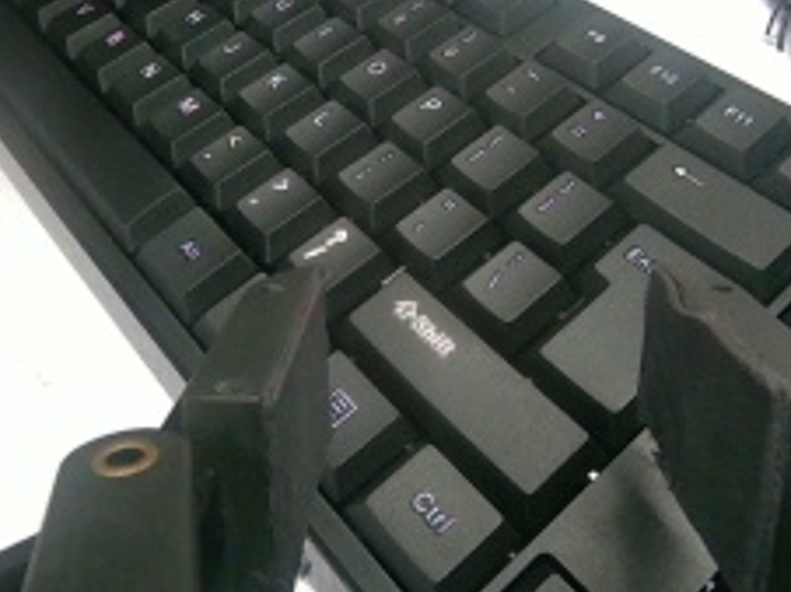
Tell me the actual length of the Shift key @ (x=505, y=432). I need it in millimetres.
47 millimetres
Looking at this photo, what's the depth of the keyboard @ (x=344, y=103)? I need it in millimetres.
174 millimetres
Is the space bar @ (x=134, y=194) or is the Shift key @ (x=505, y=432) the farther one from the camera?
The space bar
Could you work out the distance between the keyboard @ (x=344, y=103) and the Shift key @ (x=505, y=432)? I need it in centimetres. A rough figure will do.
9 centimetres
